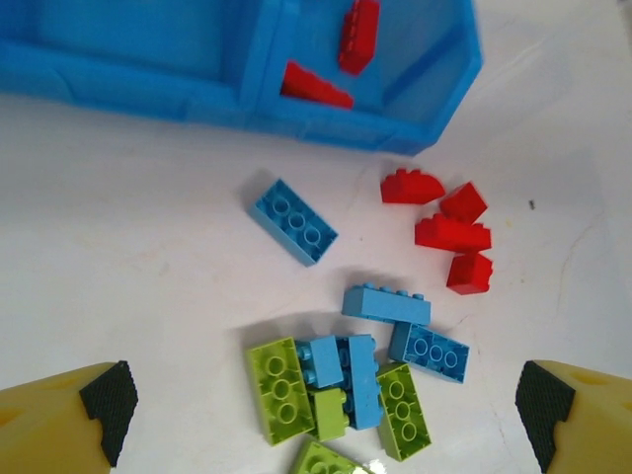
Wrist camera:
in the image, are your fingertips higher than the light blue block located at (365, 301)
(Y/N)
N
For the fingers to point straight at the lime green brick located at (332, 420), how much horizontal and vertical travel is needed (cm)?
0.8 to the right; 15.1 down
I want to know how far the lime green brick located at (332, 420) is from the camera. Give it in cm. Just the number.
25.9
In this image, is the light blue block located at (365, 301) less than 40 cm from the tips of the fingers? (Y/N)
Y
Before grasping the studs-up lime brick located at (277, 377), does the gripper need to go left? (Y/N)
Y
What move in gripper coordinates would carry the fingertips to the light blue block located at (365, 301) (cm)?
3.4 to the right; 9.7 down; 17.1 forward
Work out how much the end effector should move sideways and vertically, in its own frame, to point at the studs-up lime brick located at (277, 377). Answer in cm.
2.9 to the left; 13.0 down
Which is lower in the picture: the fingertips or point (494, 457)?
point (494, 457)
